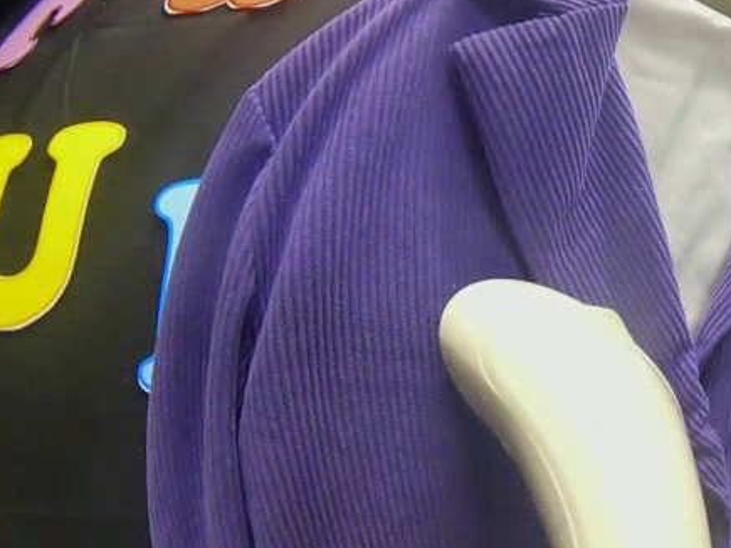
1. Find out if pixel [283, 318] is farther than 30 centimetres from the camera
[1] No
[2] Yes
1
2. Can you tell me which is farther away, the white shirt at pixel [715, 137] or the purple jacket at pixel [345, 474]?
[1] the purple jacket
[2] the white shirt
2
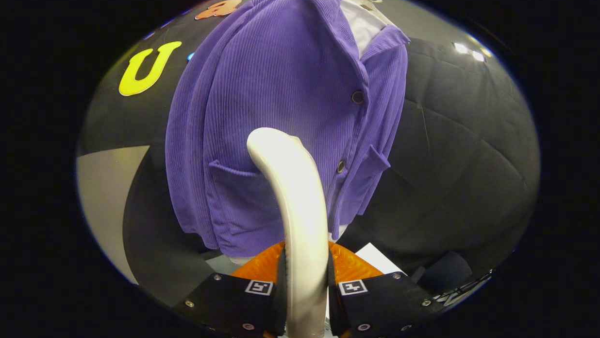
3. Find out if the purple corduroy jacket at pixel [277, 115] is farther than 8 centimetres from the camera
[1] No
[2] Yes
2
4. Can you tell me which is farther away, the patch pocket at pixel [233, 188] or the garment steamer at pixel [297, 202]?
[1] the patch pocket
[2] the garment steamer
1
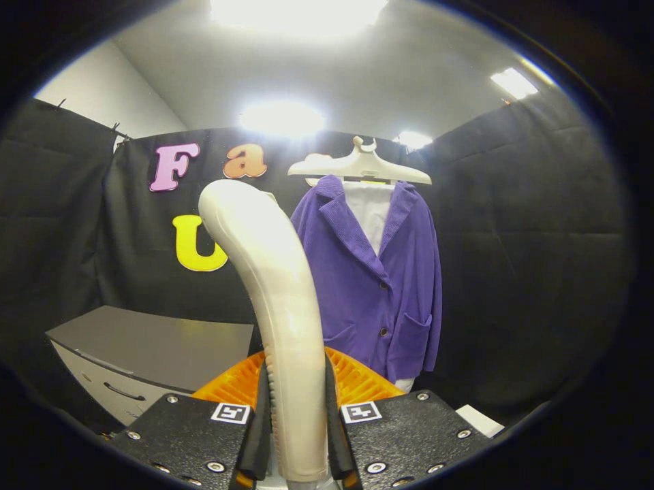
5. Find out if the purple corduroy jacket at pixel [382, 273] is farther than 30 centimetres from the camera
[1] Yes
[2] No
1
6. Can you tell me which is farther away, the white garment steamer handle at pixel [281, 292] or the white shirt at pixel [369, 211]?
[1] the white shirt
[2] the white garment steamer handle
1
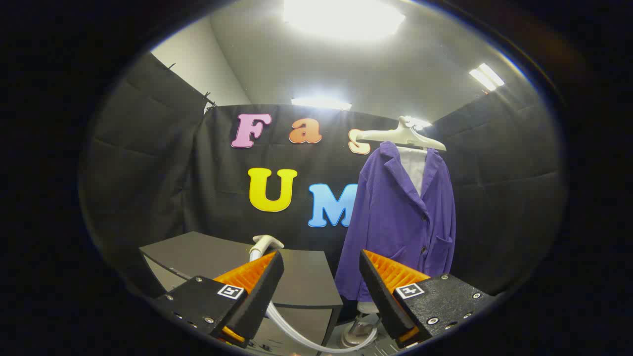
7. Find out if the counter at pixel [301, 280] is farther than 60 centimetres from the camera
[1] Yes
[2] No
2
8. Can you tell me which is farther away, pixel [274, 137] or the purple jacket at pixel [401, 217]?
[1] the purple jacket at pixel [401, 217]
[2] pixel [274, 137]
2
